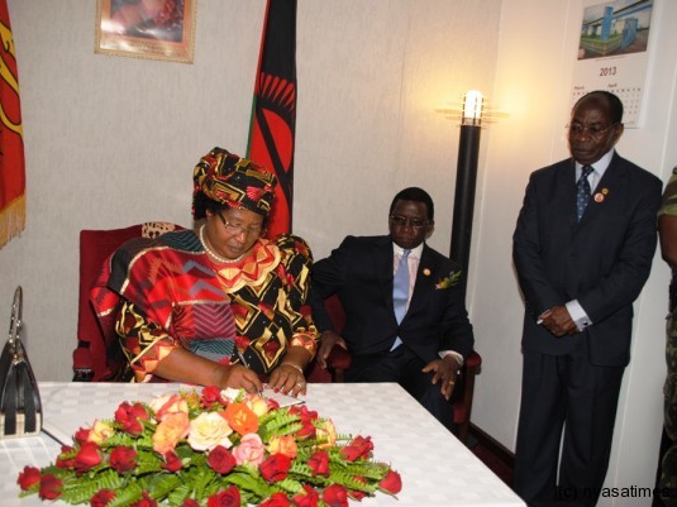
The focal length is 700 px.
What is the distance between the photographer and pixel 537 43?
376cm

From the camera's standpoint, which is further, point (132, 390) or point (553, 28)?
point (553, 28)

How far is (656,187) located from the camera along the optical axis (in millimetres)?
2829

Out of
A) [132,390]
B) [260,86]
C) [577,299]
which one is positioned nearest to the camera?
[132,390]

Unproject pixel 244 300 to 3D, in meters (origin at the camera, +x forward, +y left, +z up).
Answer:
(2.32, 0.31, -0.16)

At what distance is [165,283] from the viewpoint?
2.18 metres

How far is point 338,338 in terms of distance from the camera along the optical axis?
3156 mm

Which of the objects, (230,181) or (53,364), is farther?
(53,364)

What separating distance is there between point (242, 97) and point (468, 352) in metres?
1.82

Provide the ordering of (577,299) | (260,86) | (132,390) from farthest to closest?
(260,86), (577,299), (132,390)

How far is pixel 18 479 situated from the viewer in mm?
1255

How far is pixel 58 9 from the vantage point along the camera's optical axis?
347 cm

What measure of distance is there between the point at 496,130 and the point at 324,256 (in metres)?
1.27

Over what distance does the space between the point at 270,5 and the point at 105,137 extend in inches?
42.8

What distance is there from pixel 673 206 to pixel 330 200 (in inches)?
74.0

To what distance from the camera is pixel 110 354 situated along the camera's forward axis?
2.43 m

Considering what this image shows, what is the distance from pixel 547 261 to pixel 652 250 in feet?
1.39

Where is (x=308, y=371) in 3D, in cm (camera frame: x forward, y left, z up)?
(304, 13, -51)

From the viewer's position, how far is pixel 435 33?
4.03m

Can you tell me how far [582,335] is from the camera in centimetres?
295

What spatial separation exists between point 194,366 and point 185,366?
0.09 ft

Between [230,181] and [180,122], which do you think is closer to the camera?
[230,181]

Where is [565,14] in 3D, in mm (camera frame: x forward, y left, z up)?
(3516, -1140, 1204)
